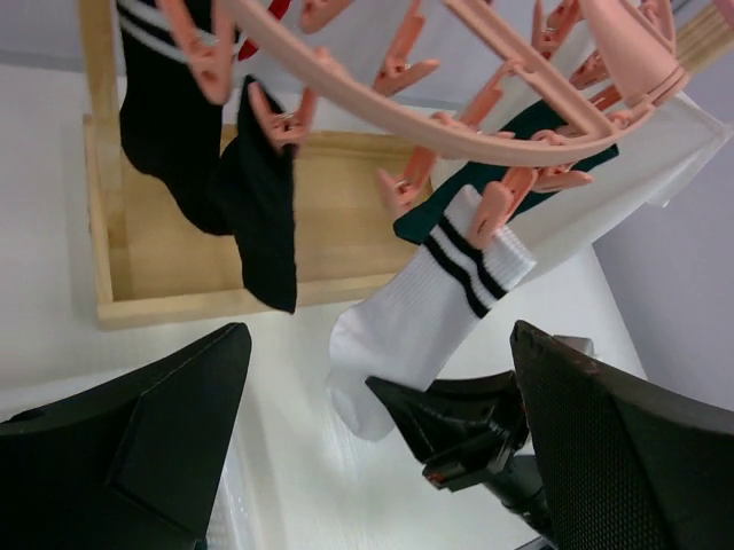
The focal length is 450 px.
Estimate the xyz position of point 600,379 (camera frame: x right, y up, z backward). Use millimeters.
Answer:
(48, -22, -94)

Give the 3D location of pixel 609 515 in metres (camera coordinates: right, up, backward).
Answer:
(0.045, -0.046, -0.085)

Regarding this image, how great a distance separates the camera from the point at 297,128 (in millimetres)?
236

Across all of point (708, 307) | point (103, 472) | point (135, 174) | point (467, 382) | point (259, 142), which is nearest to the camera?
point (103, 472)

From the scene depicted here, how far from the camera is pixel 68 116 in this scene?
1.742ft

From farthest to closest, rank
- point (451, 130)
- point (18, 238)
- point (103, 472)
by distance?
point (18, 238) > point (451, 130) > point (103, 472)

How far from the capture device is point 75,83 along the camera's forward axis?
55.2 centimetres

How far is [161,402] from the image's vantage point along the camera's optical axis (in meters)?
0.09

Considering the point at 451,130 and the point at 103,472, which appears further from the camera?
the point at 451,130

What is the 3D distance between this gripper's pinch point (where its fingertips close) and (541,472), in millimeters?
63

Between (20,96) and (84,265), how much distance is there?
223 mm

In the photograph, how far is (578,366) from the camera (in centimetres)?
10.2

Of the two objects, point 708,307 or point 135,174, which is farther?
point 708,307

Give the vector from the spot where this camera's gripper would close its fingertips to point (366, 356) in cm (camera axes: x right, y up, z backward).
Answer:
(-0.6, -4.5, -20.7)

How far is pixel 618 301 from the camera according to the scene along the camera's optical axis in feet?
2.88

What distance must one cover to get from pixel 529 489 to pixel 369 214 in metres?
0.45

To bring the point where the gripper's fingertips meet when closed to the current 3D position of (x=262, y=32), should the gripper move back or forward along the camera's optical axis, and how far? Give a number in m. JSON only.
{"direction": "forward", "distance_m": 0.032}

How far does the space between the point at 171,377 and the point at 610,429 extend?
9.0 centimetres

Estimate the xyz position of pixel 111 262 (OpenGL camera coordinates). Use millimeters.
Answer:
(-281, 14, -478)

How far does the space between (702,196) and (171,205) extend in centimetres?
82.2

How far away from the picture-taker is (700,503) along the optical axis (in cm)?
6.1

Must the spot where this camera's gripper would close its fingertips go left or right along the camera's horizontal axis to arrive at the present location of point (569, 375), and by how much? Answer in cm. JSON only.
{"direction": "right", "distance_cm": 4.4}

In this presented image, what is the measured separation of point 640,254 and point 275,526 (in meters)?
0.77

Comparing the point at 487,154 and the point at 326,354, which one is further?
the point at 326,354

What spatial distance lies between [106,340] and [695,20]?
0.67 m

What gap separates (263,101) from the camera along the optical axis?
8.70 inches

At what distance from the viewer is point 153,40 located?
0.896ft
